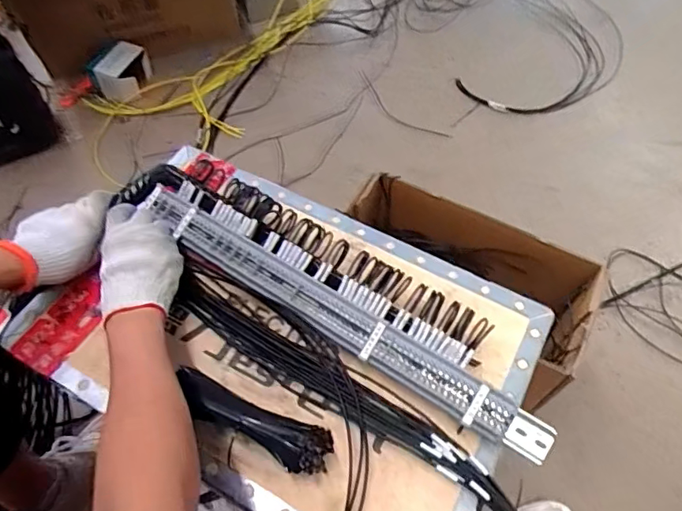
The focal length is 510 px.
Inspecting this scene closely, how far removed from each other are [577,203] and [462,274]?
69.4 cm

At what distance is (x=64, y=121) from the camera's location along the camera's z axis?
1.260m

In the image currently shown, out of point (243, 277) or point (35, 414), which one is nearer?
point (243, 277)

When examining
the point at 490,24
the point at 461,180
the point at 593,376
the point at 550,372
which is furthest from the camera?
the point at 490,24

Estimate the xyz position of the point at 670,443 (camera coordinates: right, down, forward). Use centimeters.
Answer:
(57.4, 32.8, 89.7)

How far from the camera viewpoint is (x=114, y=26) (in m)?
1.272

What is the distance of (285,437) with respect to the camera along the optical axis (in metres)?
0.467

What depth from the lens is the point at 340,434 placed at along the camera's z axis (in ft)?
1.613

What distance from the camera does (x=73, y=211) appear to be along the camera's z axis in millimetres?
566

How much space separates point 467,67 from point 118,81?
2.904ft

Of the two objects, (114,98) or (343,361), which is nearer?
(343,361)

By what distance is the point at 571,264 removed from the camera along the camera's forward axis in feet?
2.588

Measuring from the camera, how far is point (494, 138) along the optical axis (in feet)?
4.094

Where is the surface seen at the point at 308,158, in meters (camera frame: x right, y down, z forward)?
(-0.076, -0.228, 1.202)

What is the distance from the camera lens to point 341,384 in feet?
1.663

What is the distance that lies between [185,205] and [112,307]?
146 mm

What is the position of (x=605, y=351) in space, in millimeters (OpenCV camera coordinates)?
(493, 179, 961)

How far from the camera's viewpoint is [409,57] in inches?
53.47

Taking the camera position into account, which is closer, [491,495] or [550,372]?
[491,495]

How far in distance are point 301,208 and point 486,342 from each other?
270mm

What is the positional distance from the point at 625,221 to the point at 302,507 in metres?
0.983

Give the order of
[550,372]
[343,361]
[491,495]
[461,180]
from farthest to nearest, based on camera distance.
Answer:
1. [461,180]
2. [550,372]
3. [343,361]
4. [491,495]

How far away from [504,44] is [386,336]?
1.159 meters
